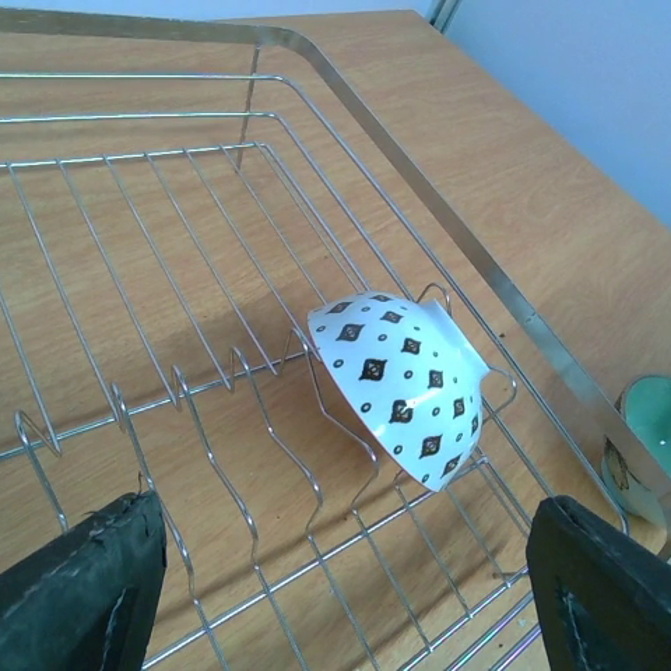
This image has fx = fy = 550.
Q: Determine how far the end effector tips are from the dish rack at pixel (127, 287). Measure in cm.
A: 29.7
Q: Tell me the distance from the camera to the bowl at pixel (397, 357). Measure in cm.
A: 24.8
Q: Does aligning the hand with the bowl at pixel (397, 357) involve moving right?
A: Yes.
